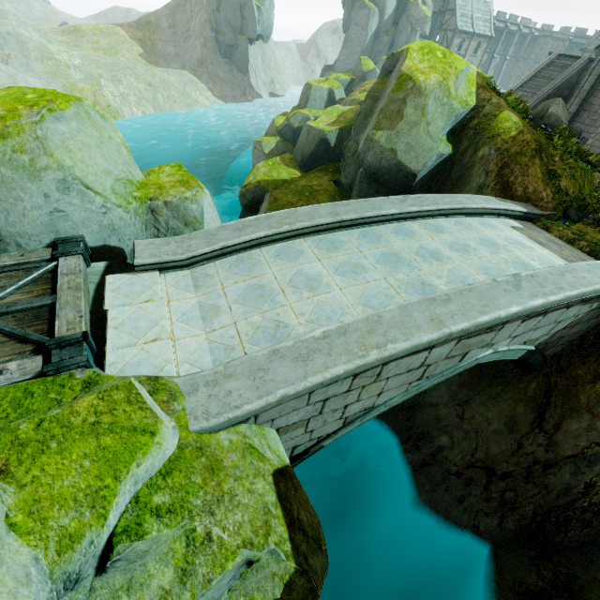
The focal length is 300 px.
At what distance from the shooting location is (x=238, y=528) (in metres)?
2.91

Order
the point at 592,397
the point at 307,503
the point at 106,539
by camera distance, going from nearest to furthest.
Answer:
the point at 106,539, the point at 307,503, the point at 592,397

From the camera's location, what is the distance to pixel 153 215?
20.3 ft

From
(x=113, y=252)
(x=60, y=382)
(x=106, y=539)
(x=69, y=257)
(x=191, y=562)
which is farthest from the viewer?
(x=113, y=252)

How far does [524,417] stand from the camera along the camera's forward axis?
8953 millimetres

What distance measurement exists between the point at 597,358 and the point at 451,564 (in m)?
7.97

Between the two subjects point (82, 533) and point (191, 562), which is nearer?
point (82, 533)

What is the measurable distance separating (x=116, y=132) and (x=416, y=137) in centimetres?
862

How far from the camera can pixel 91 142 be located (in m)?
5.50

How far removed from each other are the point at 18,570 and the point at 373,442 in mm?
11990

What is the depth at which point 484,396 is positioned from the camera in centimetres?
978

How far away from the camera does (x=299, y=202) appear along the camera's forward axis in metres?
14.4

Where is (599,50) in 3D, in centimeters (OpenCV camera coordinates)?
(2100, -1752, 2103)

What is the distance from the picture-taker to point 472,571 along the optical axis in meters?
9.64

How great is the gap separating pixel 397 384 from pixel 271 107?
210ft

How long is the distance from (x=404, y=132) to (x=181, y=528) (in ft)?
37.2

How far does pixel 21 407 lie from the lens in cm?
314

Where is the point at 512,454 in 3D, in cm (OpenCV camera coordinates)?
(640, 465, 904)

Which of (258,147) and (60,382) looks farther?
(258,147)

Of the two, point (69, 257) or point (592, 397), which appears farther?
point (592, 397)

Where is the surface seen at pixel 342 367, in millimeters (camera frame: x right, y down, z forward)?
(516, 823, 3631)

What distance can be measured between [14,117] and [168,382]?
16.4ft

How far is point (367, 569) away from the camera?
9.98 m
